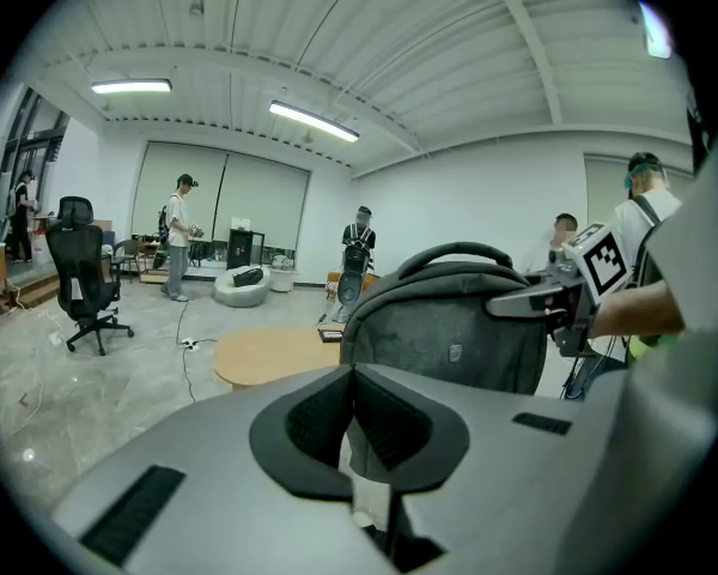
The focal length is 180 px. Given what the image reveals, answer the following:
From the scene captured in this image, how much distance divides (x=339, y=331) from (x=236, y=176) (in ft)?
10.83

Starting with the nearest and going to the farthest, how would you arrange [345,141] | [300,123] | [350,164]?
1. [300,123]
2. [345,141]
3. [350,164]

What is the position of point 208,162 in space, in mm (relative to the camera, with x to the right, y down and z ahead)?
(-2551, -2123, 2122)

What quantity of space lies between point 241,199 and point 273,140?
48.21 inches

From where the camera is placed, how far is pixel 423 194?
2.28 m

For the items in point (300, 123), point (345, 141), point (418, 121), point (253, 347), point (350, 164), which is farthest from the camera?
point (350, 164)

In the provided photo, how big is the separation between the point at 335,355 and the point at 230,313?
5.486 ft

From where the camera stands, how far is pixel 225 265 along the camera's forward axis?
2.70 m

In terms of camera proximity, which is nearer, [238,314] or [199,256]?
[238,314]

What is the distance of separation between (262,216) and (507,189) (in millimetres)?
3700

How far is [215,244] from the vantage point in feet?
8.63

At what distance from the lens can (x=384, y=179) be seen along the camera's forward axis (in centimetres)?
285.8

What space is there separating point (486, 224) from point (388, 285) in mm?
2069

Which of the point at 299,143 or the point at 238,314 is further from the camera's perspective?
the point at 299,143

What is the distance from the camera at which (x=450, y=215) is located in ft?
6.51

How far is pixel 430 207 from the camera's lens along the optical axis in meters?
2.20

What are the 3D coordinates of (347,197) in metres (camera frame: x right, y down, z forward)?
(-0.239, -1.959, 3.646)

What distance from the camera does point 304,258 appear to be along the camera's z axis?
3.55m

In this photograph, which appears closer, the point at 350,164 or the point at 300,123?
the point at 300,123

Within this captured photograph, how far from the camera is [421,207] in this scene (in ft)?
7.55

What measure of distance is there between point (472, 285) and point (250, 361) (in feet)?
2.91

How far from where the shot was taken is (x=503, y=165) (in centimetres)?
141.9

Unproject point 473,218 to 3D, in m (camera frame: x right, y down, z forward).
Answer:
(1.287, -0.762, 1.766)
